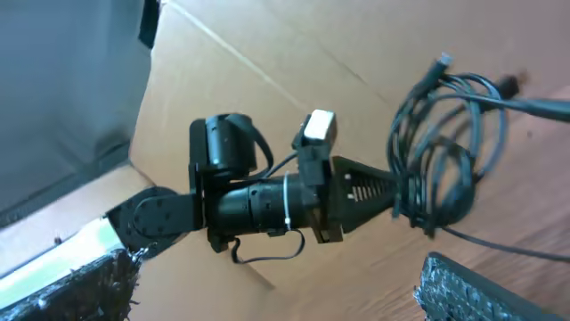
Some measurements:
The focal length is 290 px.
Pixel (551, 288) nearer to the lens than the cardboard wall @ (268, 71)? yes
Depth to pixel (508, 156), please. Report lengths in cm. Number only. 45.8
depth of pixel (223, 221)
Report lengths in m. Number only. 0.285
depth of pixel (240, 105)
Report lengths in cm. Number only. 76.0
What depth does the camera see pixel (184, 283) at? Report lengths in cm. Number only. 100.7
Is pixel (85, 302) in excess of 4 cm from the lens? yes
